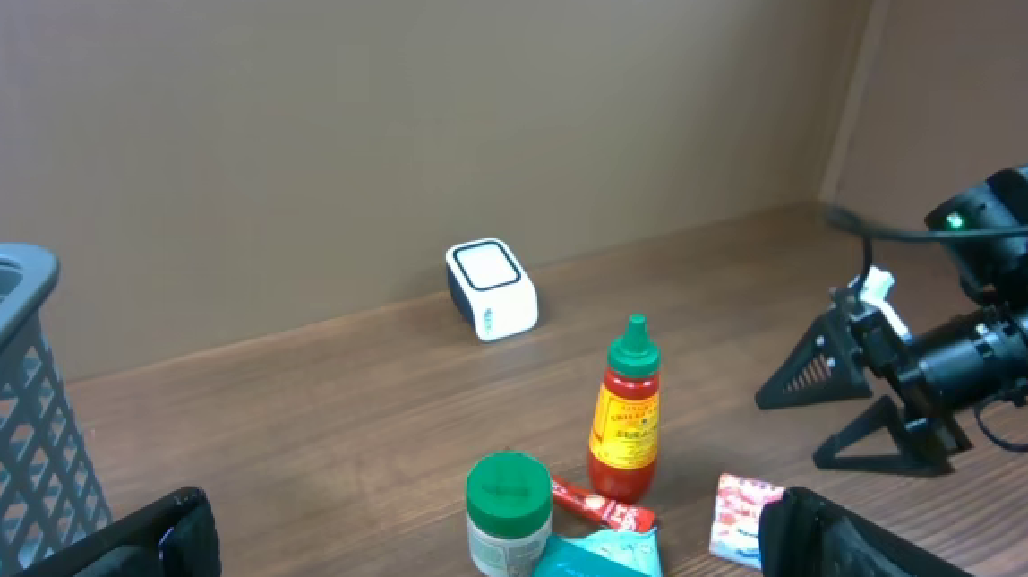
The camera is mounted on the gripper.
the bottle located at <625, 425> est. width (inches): 2.0
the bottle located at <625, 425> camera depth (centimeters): 47.2
